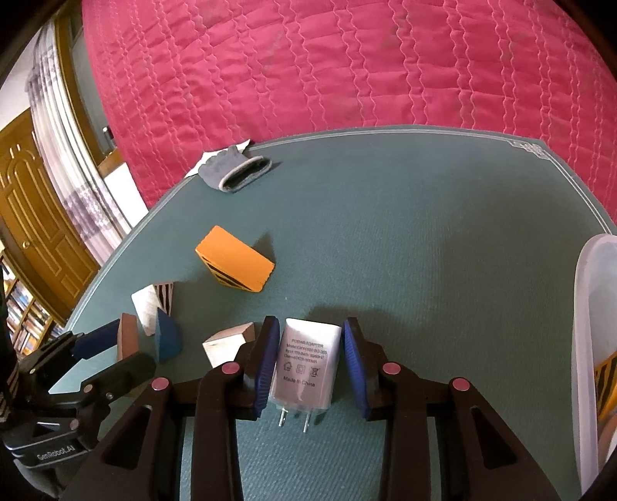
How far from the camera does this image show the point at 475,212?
17.5 cm

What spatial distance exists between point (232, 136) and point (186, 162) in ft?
0.598

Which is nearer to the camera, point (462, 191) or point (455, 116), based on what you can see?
point (462, 191)

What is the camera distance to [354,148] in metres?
0.323

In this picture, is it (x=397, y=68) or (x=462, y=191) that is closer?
(x=462, y=191)

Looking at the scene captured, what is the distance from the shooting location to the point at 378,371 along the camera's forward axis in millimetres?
77

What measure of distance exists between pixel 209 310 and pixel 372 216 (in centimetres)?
16.0

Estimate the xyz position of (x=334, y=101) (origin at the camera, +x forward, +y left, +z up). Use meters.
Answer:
(0.377, -0.048, 0.304)

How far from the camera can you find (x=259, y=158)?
31.4 cm

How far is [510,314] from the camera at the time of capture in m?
0.108

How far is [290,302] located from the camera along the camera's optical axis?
16.3 cm

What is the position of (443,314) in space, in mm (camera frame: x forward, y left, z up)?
(126, -82, -33)

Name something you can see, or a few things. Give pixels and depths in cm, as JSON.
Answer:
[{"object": "white power adapter", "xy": [304, 370], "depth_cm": 10.4}, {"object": "green table", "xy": [424, 251], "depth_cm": 16.3}]

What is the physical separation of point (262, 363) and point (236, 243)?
0.387 ft

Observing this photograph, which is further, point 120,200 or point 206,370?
point 120,200

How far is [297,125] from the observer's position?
43.1 cm

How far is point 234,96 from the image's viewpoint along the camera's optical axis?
0.408 metres

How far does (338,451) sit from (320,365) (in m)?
0.049
